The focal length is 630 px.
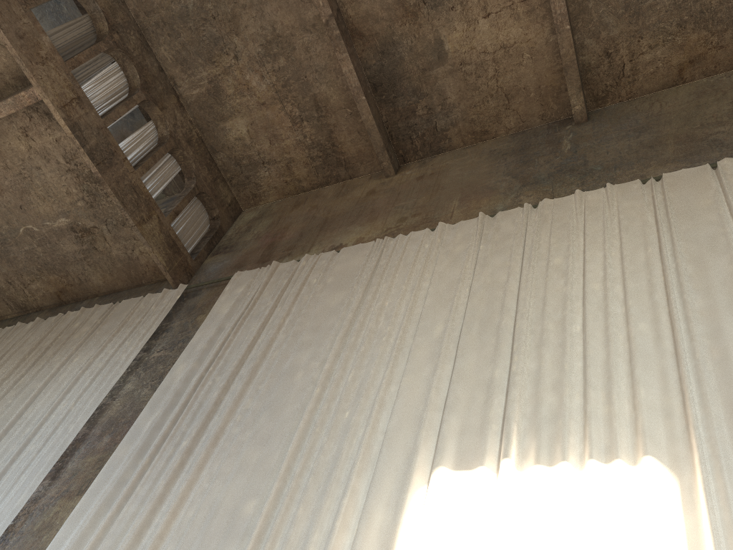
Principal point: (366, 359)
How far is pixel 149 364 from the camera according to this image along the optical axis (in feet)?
30.0

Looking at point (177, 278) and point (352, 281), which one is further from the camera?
point (177, 278)

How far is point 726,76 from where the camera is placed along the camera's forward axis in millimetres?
8885

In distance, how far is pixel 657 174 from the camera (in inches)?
302

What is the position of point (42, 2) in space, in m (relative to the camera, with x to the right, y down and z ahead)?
(-4.59, -5.07, 8.92)

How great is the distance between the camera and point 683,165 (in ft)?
24.9

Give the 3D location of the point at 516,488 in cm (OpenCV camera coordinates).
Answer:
(115, 99, 484)

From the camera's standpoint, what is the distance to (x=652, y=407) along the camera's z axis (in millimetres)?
4875

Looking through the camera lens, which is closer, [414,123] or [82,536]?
[82,536]

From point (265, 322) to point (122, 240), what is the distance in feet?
14.0

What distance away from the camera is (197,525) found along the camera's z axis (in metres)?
5.88

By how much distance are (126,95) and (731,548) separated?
35.5ft

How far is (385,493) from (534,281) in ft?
9.70

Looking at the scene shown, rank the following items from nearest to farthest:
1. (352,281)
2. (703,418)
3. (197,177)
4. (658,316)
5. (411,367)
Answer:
(703,418) < (658,316) < (411,367) < (352,281) < (197,177)

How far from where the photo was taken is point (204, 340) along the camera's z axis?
28.4 ft

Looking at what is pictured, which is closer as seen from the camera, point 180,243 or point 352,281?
point 352,281

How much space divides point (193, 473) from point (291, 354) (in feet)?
6.11

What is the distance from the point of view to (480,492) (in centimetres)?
488

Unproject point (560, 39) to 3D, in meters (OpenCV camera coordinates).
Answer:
(2.75, -4.53, 8.90)

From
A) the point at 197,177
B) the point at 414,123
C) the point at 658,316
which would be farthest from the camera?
the point at 197,177

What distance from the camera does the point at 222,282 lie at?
10346 mm

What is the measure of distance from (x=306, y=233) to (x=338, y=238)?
910 millimetres

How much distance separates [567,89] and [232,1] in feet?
17.8
